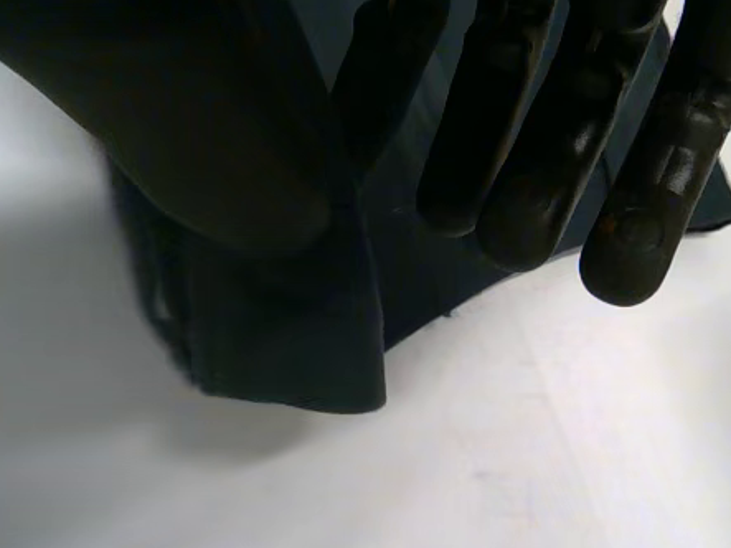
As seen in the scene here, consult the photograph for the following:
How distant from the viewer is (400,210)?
24.5 cm

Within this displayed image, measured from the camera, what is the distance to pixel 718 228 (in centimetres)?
39.1

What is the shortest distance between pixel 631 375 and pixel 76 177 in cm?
24.1

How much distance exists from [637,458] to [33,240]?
0.806ft

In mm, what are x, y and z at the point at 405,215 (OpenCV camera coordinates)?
(15, -22, 245)

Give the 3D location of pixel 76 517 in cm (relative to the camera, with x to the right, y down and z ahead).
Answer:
(-6.8, 5.7, 15.8)

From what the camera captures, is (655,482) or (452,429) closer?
(452,429)

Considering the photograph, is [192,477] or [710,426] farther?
[710,426]

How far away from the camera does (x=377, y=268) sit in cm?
23.2

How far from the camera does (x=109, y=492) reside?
0.163 m

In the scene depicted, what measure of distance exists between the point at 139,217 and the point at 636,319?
232 millimetres

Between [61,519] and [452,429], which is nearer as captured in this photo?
[61,519]

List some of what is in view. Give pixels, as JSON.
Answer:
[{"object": "garment", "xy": [281, 324]}]

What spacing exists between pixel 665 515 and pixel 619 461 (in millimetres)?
36

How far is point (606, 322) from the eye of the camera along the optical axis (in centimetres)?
29.4

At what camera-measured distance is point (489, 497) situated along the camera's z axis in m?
0.225

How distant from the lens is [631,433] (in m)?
0.279

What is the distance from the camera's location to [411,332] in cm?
23.0
